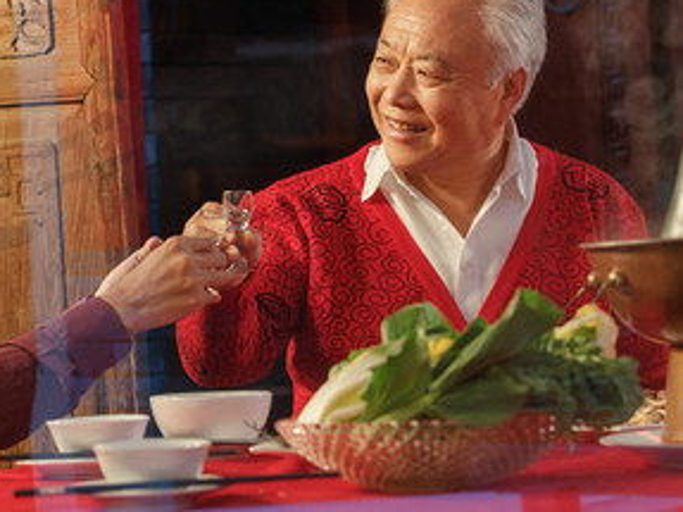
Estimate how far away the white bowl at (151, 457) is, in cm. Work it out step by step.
Edges: (94, 455), (209, 450)
Physical span ≈ 10.2 cm
Span in pixels = √((209 − 94)² + (455 − 450)²) = 115 px
Focal length ≈ 2790 px
Distance from the camera = focal length × physical span / span in pixels = 2790 × 10.2 / 115 = 247.5 cm
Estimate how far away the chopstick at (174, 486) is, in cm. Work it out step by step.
Edges: (13, 492), (333, 476)
Physical span ≈ 28.6 cm
Span in pixels = √((333 − 13)² + (492 − 476)²) = 320 px
Distance from the camera = focal length × physical span / span in pixels = 2790 × 28.6 / 320 = 249.4 cm
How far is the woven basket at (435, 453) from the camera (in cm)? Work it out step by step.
Edges: (282, 439), (561, 433)
Physical span ≈ 24.2 cm
Span in pixels = √((561 − 282)² + (439 − 433)²) = 279 px
Distance from the camera = focal length × physical span / span in pixels = 2790 × 24.2 / 279 = 242.0 cm
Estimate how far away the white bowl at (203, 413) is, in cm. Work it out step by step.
Edges: (151, 415), (269, 415)
Physical span ≈ 11.5 cm
Span in pixels = 269 − 151 = 118 px
Distance from the camera = focal length × physical span / span in pixels = 2790 × 11.5 / 118 = 271.9 cm
